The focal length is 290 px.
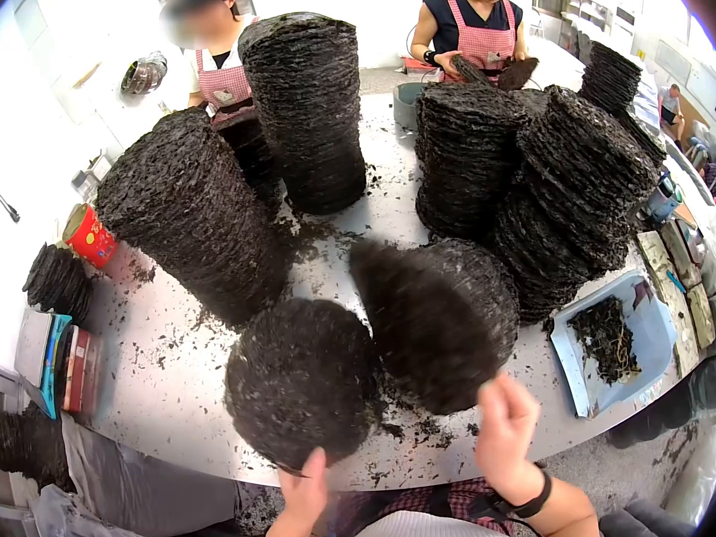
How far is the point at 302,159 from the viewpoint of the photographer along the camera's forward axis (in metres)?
0.516

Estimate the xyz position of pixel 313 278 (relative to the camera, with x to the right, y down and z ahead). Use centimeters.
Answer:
(-9.1, 2.1, 58.3)

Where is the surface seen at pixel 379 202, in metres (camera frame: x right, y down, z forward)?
(0.052, -0.157, 0.668)

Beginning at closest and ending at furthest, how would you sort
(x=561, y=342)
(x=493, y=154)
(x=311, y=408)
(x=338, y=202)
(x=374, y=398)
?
(x=311, y=408)
(x=374, y=398)
(x=493, y=154)
(x=561, y=342)
(x=338, y=202)

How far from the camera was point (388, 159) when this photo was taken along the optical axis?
2.425ft

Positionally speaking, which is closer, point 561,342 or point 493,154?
point 493,154

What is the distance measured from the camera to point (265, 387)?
254 millimetres

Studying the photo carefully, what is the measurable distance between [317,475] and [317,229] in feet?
1.678

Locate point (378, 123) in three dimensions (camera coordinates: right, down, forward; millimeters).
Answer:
(71, -468, 829)

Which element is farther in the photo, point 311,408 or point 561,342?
point 561,342

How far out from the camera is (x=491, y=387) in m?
0.208

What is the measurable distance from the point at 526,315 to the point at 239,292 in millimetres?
532

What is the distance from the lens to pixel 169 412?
453 millimetres

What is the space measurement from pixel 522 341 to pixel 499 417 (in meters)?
0.341

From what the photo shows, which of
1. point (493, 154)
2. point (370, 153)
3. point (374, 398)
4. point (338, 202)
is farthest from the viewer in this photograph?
point (370, 153)

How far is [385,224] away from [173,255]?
1.458 ft

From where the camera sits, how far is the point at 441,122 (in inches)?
16.25

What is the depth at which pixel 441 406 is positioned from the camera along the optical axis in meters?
0.258

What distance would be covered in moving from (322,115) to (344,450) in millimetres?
485

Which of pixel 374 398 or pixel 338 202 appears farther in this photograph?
pixel 338 202

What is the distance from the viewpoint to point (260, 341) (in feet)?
0.892

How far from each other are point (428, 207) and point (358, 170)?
17.8 cm

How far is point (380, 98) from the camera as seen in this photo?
92.2 cm
